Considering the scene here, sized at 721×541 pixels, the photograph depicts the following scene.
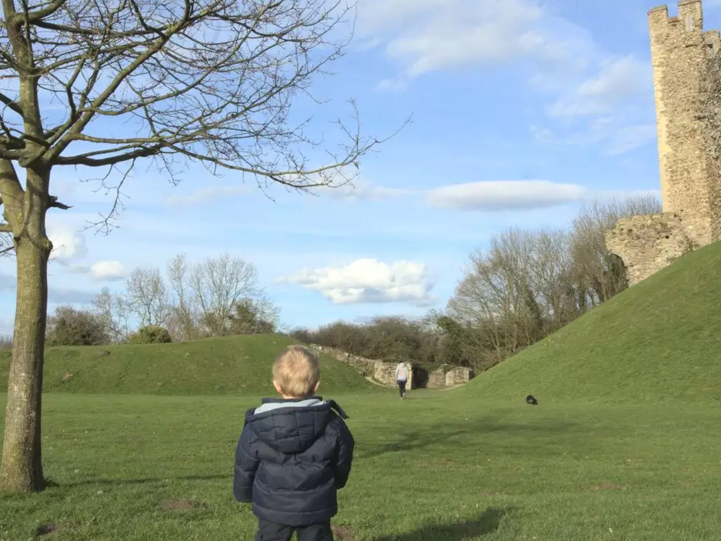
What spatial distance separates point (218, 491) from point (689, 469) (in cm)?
739

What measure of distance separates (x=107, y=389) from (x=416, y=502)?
35572mm

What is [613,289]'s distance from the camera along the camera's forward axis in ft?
198

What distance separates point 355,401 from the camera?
1260 inches

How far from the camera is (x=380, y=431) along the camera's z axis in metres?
17.6

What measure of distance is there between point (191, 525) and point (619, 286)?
2250 inches

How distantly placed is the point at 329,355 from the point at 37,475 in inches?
1736

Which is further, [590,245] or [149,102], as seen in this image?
[590,245]

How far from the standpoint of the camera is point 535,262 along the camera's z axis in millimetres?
63966

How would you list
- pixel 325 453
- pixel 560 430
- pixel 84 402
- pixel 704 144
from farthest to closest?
pixel 704 144 > pixel 84 402 > pixel 560 430 > pixel 325 453

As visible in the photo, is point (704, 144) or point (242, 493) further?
point (704, 144)

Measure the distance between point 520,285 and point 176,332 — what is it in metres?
34.3

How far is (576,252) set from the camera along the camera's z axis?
208 feet

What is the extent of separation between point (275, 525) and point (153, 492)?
13.4ft

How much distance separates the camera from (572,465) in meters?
12.5

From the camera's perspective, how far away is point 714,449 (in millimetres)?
14286

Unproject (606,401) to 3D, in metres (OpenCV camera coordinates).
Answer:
(7.80, 4.17, 24.90)

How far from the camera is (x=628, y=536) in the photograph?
6397 millimetres

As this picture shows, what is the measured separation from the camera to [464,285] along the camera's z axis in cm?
6596

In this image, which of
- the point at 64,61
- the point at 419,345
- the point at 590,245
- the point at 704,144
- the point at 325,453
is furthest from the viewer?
the point at 419,345

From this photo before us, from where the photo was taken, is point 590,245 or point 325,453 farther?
point 590,245

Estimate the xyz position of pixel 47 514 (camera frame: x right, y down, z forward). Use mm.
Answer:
(-2872, 2234, 6729)

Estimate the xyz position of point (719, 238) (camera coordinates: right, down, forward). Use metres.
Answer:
(17.40, -1.57, 38.22)
